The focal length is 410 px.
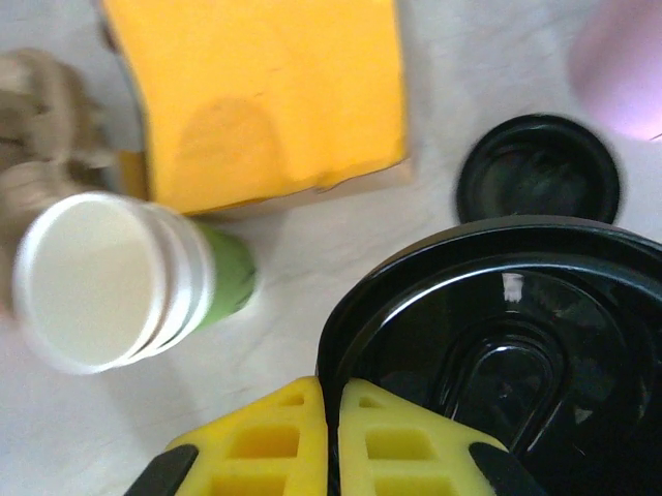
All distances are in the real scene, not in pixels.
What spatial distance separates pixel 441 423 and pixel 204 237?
0.652 ft

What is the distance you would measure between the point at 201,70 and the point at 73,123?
10.5 centimetres

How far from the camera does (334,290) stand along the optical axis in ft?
1.025

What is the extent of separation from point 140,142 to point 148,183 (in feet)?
0.231

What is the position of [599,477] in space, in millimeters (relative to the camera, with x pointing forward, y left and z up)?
(105, -71, -59)

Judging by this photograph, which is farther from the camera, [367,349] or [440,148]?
[440,148]

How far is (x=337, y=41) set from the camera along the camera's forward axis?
272mm

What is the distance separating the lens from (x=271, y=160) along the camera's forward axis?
0.947 ft

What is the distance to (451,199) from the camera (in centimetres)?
29.1

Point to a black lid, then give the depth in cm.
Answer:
(497, 341), 10.3 cm

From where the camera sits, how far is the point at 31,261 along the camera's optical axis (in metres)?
0.211

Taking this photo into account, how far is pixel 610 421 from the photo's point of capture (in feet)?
0.339

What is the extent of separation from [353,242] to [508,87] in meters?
0.154

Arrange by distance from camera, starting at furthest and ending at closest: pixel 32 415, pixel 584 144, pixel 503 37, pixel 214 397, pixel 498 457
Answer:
1. pixel 32 415
2. pixel 214 397
3. pixel 503 37
4. pixel 584 144
5. pixel 498 457

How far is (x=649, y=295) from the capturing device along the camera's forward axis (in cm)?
7.8

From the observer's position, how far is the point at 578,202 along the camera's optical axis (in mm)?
239

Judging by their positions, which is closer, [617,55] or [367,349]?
[367,349]

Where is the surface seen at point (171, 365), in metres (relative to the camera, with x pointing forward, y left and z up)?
(0.351, 0.134, -0.100)
